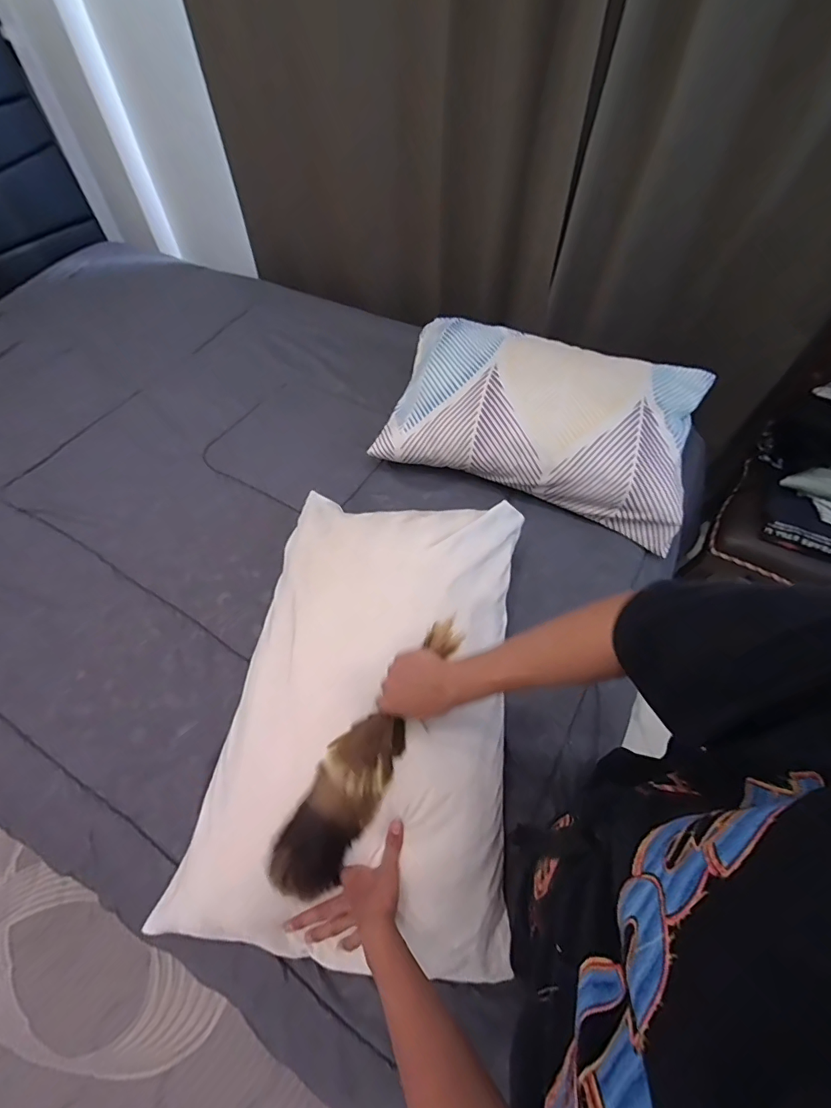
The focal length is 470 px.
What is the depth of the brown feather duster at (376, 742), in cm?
58.1
